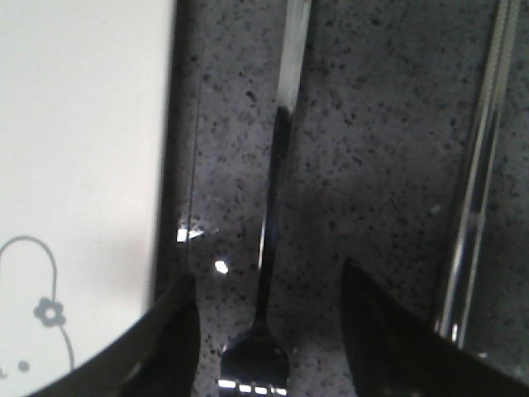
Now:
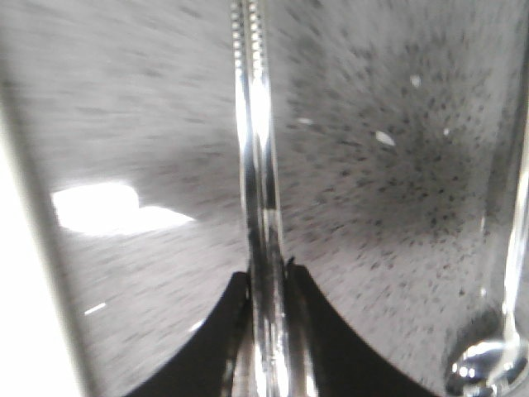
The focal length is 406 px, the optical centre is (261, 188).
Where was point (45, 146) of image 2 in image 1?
[194, 122]
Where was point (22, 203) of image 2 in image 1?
[156, 173]
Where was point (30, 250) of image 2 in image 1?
[149, 223]
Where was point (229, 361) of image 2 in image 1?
on the gripper
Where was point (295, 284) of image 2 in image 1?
on the gripper
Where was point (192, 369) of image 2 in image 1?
on the gripper
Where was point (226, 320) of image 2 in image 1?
on the gripper
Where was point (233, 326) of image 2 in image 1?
on the gripper
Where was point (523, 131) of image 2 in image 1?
out of view
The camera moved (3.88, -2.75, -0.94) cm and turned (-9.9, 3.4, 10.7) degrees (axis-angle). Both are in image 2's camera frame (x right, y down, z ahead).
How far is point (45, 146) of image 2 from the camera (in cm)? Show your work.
In image 1: (194, 122)
Lens distortion: small
With the camera's turn undone = (194, 122) rotated by (9.9, -3.4, -10.7) degrees = (147, 63)
Shift in x = 147 - 45 = 102 px
Pixels from centre = 147 - 261 = -114 px
Depth = (focal length * move right - pixels from centre * move ahead) / shift = (406 * 3.88 - (-114) * (-0.94)) / 102 = (1575.28 - 107.16) / 102 = 1468.12 / 102 = 14.4 cm
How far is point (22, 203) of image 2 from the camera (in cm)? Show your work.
In image 1: (156, 173)
Lens distortion: small
With the camera's turn undone = (156, 173) rotated by (9.9, -3.4, -10.7) degrees = (120, 124)
Shift in x = 120 - 22 = 98 px
Pixels from centre = 120 - 261 = -141 px
Depth = (focal length * move right - pixels from centre * move ahead) / shift = (406 * 3.88 - (-141) * (-0.94)) / 98 = (1575.28 - 132.54) / 98 = 1442.74 / 98 = 14.7 cm
